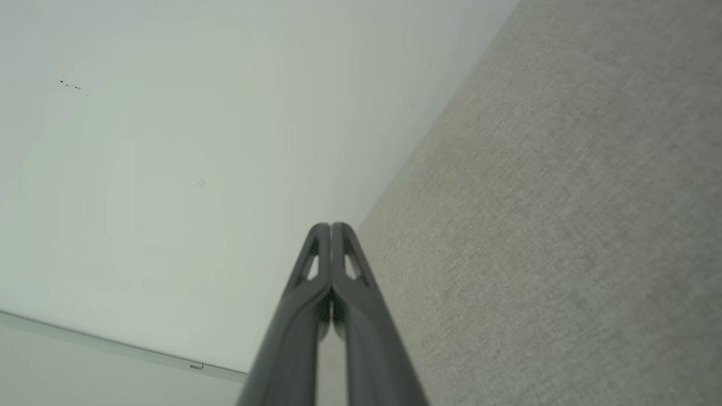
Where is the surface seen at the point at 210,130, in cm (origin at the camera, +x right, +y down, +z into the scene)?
(-23.3, -11.3, 53.6)

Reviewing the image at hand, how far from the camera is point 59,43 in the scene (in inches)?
17.27

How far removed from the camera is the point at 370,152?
1.992 ft

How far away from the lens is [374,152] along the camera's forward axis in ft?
2.00

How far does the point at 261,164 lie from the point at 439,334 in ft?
1.39

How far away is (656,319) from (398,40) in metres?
0.48

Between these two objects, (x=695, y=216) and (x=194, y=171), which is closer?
(x=695, y=216)

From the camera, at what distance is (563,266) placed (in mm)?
190

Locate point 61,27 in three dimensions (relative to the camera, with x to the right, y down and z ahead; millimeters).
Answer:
(-393, -233, 429)

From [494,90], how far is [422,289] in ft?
0.59

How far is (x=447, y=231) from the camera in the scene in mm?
291

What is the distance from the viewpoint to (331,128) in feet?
1.87

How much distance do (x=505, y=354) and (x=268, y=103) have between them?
0.46m

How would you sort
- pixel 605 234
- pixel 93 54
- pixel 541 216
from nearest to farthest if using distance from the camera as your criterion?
1. pixel 605 234
2. pixel 541 216
3. pixel 93 54

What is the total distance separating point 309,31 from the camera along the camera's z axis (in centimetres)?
49.1

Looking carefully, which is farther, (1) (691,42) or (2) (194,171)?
(2) (194,171)

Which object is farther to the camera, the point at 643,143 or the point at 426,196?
the point at 426,196

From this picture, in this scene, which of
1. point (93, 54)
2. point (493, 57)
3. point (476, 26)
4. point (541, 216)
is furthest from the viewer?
point (476, 26)

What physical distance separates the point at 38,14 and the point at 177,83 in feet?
0.61

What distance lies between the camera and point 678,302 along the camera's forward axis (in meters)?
0.14

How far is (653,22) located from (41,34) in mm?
637

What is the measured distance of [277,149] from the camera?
572mm

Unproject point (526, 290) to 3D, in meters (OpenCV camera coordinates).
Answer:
(0.090, 0.048, 0.202)
